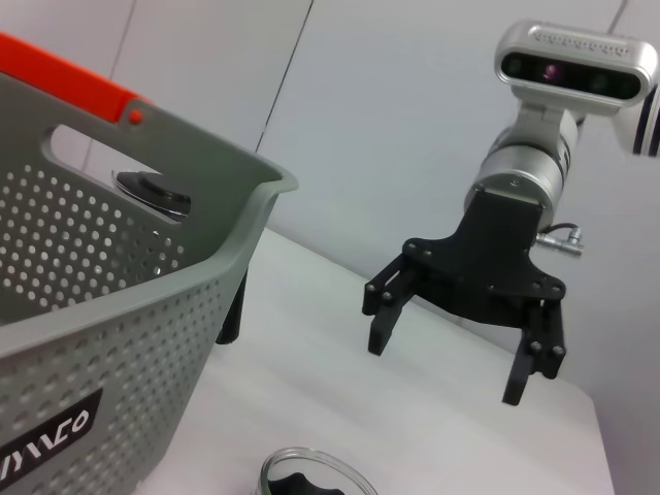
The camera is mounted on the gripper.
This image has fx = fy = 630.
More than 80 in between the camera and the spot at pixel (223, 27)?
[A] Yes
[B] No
[B]
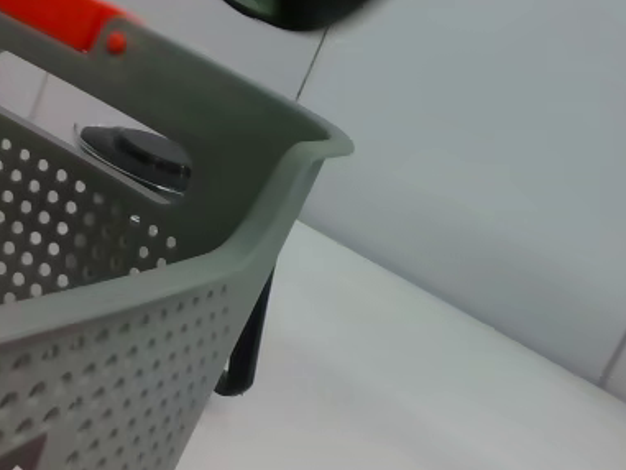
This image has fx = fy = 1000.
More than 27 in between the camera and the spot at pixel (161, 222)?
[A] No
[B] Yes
[A]
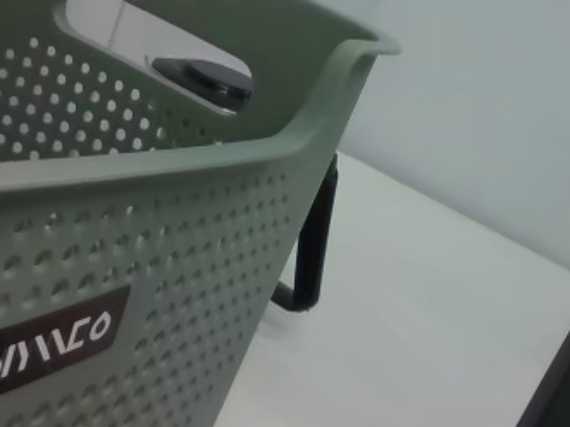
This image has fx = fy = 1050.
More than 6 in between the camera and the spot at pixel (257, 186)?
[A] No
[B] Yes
[B]
